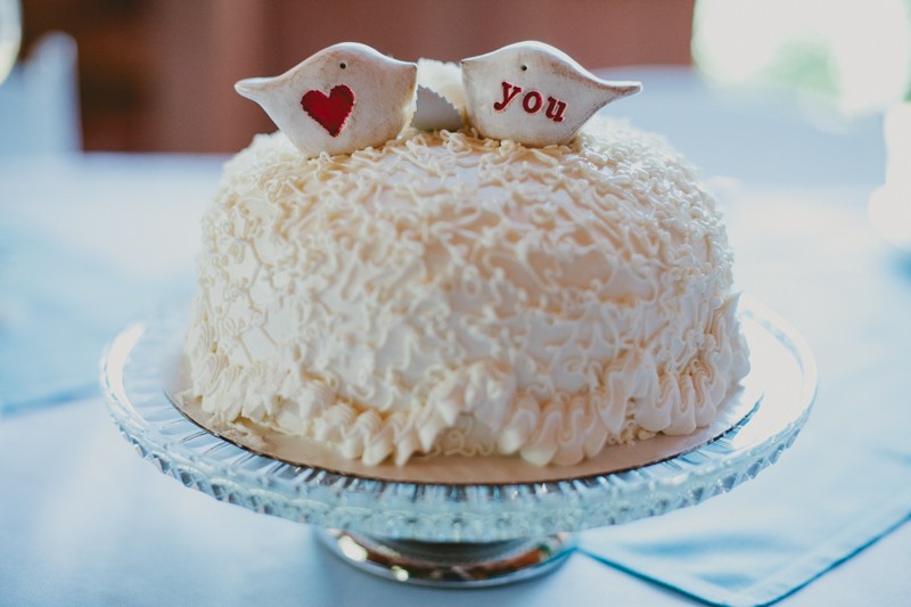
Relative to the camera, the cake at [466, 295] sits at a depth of 56.8cm.
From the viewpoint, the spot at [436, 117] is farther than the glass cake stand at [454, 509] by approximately 10.7cm.
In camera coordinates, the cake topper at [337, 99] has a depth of 60.9cm.
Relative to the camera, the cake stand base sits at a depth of 61.5cm.
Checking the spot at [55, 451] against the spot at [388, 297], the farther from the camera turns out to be the spot at [55, 451].
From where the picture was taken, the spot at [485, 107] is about 62.8cm away.
